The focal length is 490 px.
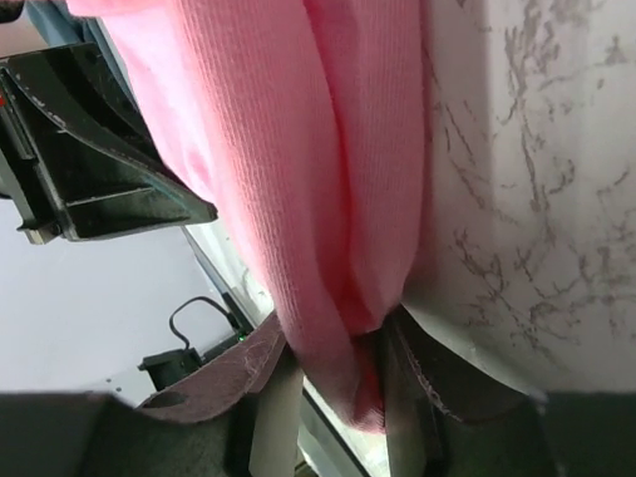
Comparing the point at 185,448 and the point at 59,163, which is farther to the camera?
the point at 59,163

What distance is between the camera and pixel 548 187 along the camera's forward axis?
7.2 cm

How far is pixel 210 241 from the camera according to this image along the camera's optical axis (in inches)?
21.82

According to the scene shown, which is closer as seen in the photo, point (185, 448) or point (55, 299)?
point (185, 448)

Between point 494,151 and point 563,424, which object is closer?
point 563,424

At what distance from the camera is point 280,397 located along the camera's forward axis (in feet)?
0.302

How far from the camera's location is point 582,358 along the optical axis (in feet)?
0.278

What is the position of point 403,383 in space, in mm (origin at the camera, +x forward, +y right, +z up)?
(83, 15, -25)

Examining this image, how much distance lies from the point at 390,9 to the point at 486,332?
73 millimetres

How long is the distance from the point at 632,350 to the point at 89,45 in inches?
11.84

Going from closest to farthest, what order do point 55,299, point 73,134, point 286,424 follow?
point 286,424 < point 73,134 < point 55,299

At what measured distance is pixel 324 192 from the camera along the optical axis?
0.094 meters

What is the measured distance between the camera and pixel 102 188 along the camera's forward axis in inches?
10.80

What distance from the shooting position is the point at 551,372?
9.6 centimetres

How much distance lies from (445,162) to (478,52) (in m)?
0.025

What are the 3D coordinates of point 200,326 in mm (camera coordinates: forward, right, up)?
(952, -224, -169)

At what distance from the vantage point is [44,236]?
0.912 feet

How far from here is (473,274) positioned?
0.103 metres

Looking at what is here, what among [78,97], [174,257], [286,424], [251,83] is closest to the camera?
[251,83]

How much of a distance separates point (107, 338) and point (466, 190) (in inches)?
36.09

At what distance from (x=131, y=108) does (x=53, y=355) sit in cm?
71.9

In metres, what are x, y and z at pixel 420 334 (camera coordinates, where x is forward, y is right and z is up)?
(0.106, 0.022, -0.021)
